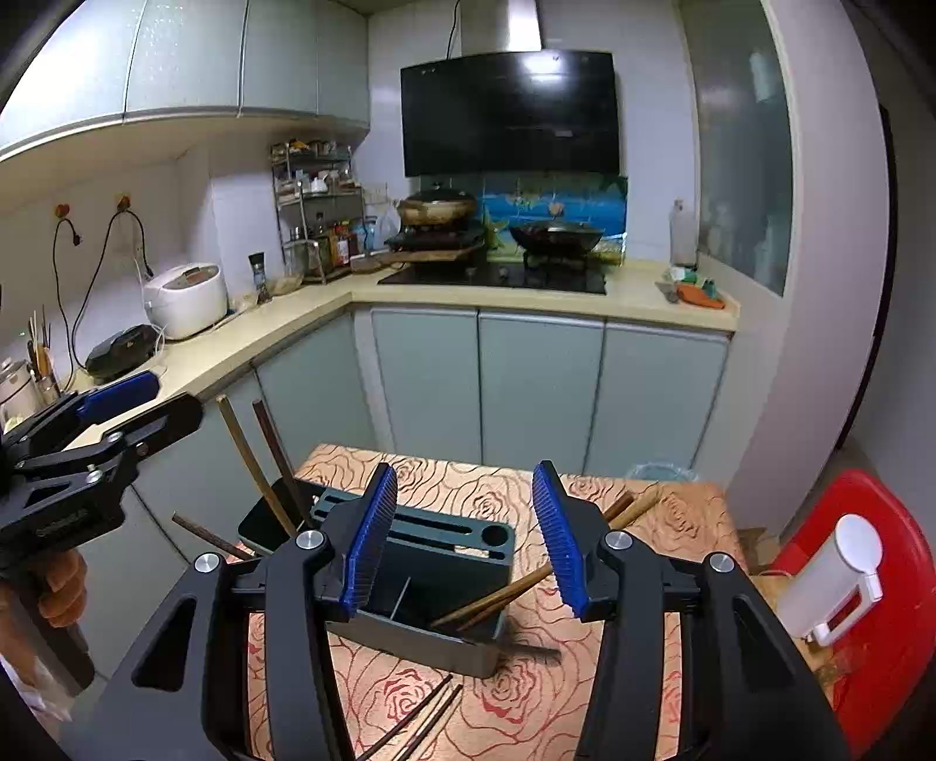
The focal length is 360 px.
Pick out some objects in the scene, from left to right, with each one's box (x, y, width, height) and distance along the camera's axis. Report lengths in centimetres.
white rice cooker: [143, 263, 85, 77]; 79.4 cm
wooden chopstick: [252, 399, 60, 129]; 20.6 cm
black gas stove: [379, 257, 227, 37]; 111.6 cm
black kitchen appliance: [386, 219, 100, 32]; 113.9 cm
cooking pot with lid: [397, 184, 80, 42]; 109.7 cm
black kitchen appliance: [401, 50, 219, 127]; 101.8 cm
wooden chopstick: [430, 491, 205, 137]; 21.2 cm
black wok: [509, 220, 94, 38]; 99.7 cm

